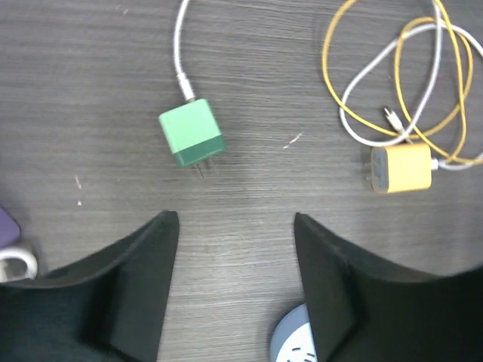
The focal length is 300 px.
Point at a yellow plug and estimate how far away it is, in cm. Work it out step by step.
Pixel: (401, 167)
Endpoints: (399, 145), (404, 191)
Apparent size = √((404 - 399)² + (191 - 145)²) = 46 px
Real size ≈ 4.1 cm
Distance = focal length · real size / apparent size = 300 · 4.1 / 46 = 26.7 cm
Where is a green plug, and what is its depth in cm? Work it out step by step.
Pixel: (190, 126)
Endpoints: (181, 106), (203, 160)
Apparent size = √((203 - 181)² + (160 - 106)²) = 58 px
Real size ≈ 4.4 cm
Distance = focal length · real size / apparent size = 300 · 4.4 / 58 = 22.8 cm
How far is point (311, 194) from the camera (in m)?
0.274
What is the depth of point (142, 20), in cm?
24.0
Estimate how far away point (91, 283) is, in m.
0.061
